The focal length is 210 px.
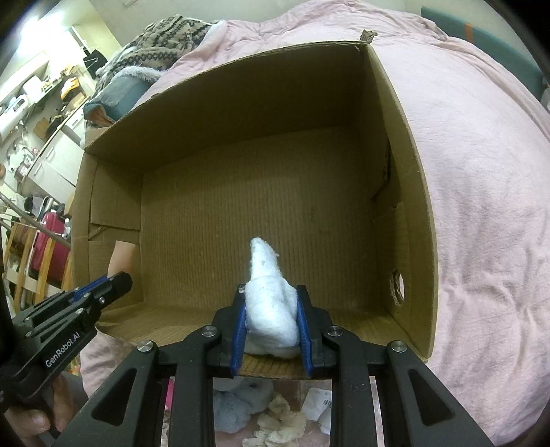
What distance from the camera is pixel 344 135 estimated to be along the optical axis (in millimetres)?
181

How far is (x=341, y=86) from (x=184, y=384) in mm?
193

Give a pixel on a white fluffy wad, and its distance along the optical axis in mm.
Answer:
[266, 275], 113 mm

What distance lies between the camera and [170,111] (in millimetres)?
140

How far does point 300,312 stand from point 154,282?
20.8cm

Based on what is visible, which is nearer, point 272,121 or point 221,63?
point 272,121

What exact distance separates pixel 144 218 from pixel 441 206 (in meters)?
0.358

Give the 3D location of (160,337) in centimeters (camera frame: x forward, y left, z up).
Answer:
(12.6, 8.3, -7.3)

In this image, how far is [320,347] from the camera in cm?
7.1

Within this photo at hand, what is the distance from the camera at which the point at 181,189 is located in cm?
22.8

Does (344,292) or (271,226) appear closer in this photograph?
(344,292)

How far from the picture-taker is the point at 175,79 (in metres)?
0.460

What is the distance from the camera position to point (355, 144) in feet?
0.583

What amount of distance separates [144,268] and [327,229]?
225 mm

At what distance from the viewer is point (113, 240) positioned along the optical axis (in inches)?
7.84

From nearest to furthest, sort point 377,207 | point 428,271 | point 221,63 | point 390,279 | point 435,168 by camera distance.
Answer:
point 428,271, point 390,279, point 377,207, point 435,168, point 221,63

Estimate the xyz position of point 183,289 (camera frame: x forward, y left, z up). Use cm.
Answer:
(21.4, 9.9, -5.6)

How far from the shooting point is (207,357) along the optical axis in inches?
2.58
